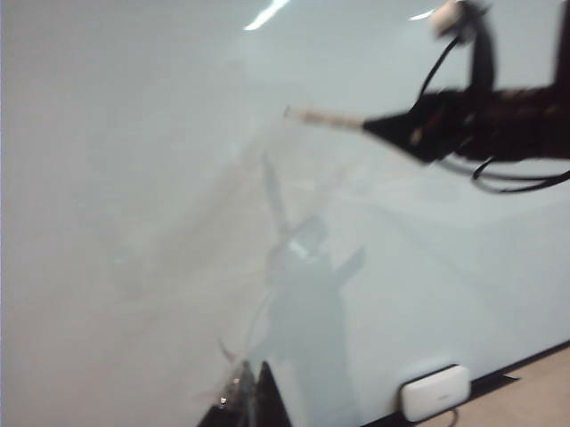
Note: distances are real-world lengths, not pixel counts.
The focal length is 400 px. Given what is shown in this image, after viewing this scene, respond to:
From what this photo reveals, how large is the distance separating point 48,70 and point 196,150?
16.9cm

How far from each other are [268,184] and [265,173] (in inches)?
0.57

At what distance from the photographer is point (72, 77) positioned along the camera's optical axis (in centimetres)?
43.0

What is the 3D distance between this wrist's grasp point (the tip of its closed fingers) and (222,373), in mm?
493

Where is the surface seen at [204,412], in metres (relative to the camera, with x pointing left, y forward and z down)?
(0.119, 0.547, 0.267)

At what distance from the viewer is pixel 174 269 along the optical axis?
1.644 feet

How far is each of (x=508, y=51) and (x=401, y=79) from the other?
0.20 meters

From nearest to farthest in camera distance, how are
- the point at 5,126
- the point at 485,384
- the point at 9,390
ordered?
the point at 5,126, the point at 9,390, the point at 485,384

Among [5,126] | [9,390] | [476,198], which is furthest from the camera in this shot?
[476,198]

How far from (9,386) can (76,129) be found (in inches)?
11.77

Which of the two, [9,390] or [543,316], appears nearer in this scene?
[9,390]

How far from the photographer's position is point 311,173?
1.791ft

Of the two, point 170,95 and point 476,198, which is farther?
point 476,198

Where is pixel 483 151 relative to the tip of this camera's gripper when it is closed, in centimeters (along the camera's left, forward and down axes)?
(-16.3, 23.2, -8.9)

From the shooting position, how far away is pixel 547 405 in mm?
1557

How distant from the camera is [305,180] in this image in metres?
0.54

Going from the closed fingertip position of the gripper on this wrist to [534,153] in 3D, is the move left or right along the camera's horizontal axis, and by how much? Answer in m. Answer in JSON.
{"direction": "right", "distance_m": 0.193}

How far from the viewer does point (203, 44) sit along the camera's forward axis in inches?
18.52

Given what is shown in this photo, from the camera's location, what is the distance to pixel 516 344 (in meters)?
0.75

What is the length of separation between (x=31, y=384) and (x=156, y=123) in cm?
33.2

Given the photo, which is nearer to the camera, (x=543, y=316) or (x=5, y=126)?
(x=5, y=126)

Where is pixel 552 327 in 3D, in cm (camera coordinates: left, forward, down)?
(-50.2, 78.4, 21.9)

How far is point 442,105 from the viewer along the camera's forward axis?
12.99 inches

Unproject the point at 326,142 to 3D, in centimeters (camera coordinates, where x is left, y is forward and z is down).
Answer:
(-4.6, 54.6, -9.7)

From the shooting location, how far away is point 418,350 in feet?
2.18

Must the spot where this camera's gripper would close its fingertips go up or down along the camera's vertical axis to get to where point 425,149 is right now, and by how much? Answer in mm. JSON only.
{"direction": "up", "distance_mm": 91}

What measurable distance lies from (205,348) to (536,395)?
1.63m
